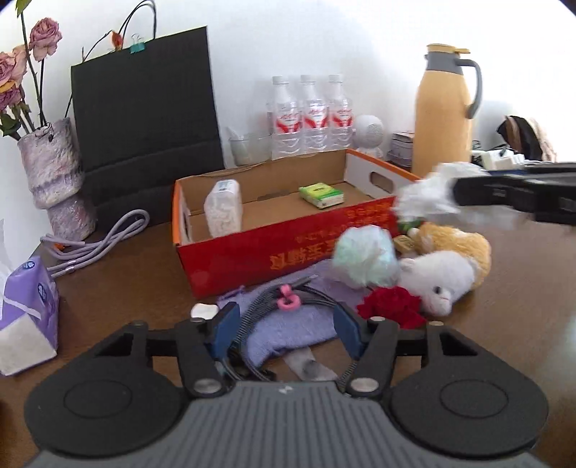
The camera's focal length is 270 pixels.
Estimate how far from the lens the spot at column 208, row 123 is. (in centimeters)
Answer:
The spot at column 208, row 123 lies at roughly 40.1 centimeters from the camera.
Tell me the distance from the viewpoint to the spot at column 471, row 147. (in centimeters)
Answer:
The distance between the lens and the spot at column 471, row 147 is 46.6 centimeters.
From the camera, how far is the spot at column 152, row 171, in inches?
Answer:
Relative to the camera, the spot at column 152, row 171 sits at a depth of 16.2 inches.
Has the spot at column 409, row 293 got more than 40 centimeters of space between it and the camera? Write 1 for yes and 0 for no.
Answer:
0
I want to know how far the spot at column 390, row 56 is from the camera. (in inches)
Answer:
From the lens, the spot at column 390, row 56 is about 21.1 inches away.
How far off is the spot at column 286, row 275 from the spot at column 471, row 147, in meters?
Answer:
The spot at column 286, row 275 lies at a distance from the spot at column 471, row 147 of about 0.502 meters.
